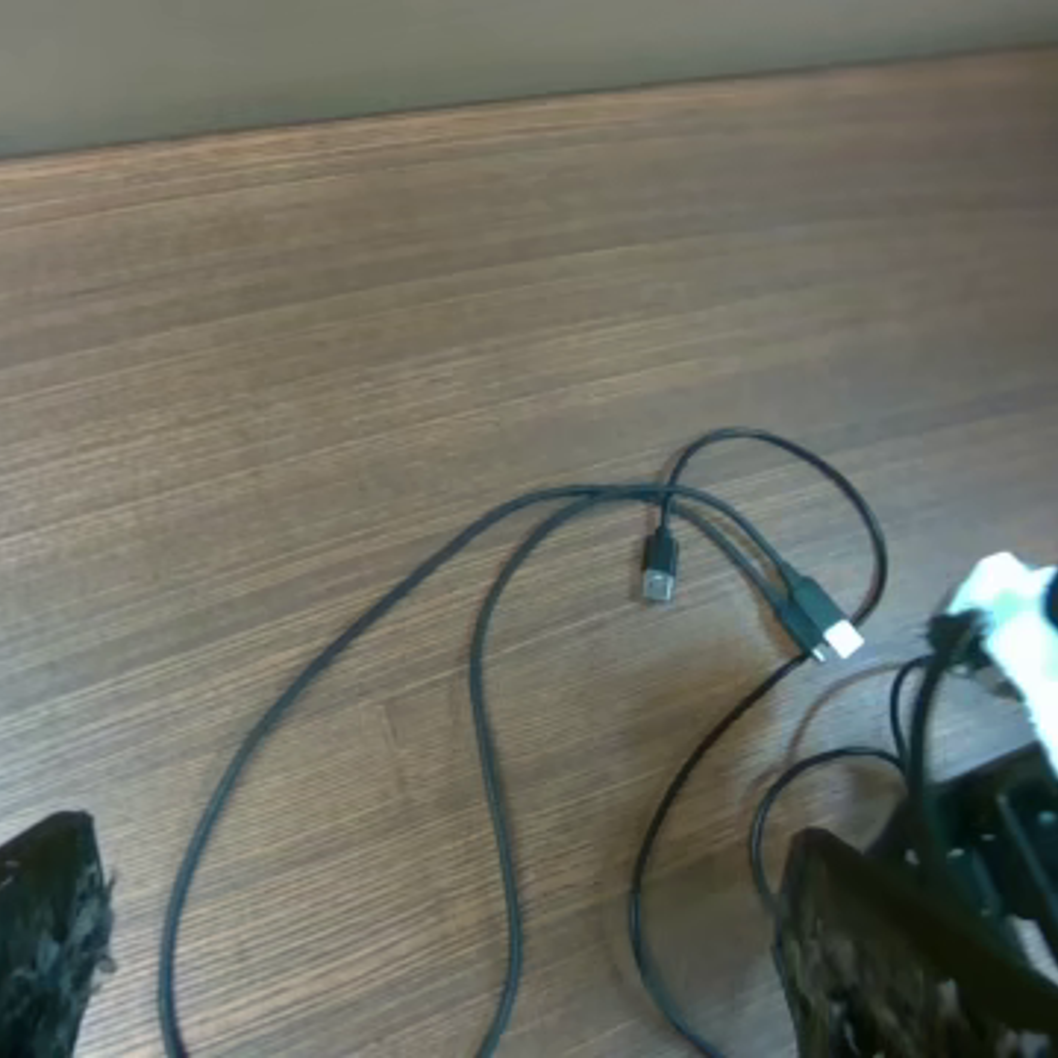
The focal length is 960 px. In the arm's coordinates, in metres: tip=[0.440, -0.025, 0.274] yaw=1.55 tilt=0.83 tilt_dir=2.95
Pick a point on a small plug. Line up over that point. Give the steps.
Small plug: pixel (659, 553)
Spot straight below the gripper: (304, 879)
Offset right in the picture ≈ 0.150 m
Offset up in the picture ≈ 0.141 m
Picture right, in the arm's axes = (cos(yaw), sin(yaw)) = (cos(1.55), sin(1.55)) = (0.021, 1.000)
Picture up, in the arm's axes = (-sin(yaw), cos(yaw)) = (-1.000, 0.021)
Move = offset right × picture right + offset up × picture up = 0.150 × (0.021, 1.000) + 0.141 × (-1.000, 0.021) = (-0.138, 0.153) m
Target = tip + move = (0.440, -0.025) + (-0.138, 0.153) = (0.302, 0.128) m
Distance to move = √((-0.138)² + 0.153²) = 0.206 m
Lined up to begin with (within 0.02 m)? 0.206 ≥ 0.02, so no
